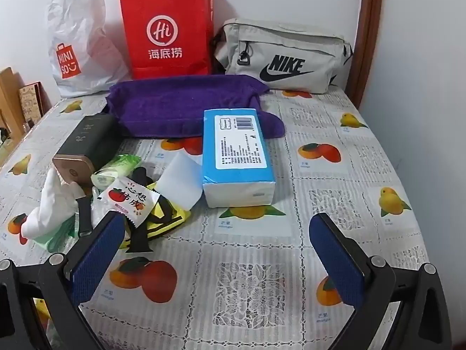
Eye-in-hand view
In a horizontally flipped copy of this photo, which side would the snack packet seen at (127,199) be on compared with the blue tissue pack seen at (236,151), left or right?
a. left b. right
b
If the snack packet seen at (127,199) were moved to the other side of the blue tissue pack seen at (236,151), which way would it travel in the picture, right or left?
a. right b. left
a
